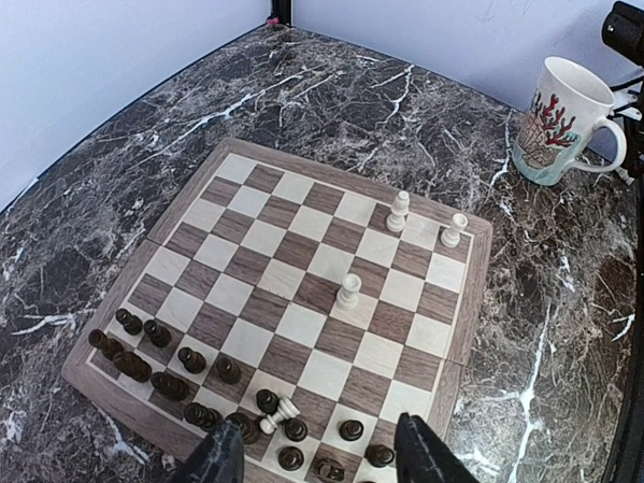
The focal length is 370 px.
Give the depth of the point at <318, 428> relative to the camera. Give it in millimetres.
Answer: 227mm.
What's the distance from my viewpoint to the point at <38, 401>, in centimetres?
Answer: 23.5cm.
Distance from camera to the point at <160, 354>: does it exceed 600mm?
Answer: Nope.
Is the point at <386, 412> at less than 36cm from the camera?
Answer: Yep.
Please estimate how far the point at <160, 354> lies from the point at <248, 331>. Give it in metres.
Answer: 0.070m.
